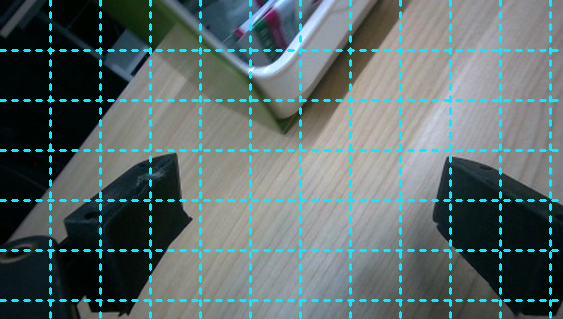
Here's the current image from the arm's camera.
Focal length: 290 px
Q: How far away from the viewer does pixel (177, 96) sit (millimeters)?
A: Roughly 312 millimetres.
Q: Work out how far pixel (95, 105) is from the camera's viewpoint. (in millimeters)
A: Roughly 1691 millimetres.
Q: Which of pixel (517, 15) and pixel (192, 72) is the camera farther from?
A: Pixel (192, 72).
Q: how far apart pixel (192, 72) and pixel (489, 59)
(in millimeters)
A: Roughly 175 millimetres.
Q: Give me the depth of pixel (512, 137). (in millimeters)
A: Roughly 119 millimetres.
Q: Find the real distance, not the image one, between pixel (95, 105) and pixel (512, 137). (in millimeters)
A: Roughly 1997 millimetres.
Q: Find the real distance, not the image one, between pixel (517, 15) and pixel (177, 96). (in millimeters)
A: Roughly 286 millimetres.
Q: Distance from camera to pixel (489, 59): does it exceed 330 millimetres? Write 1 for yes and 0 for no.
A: 0
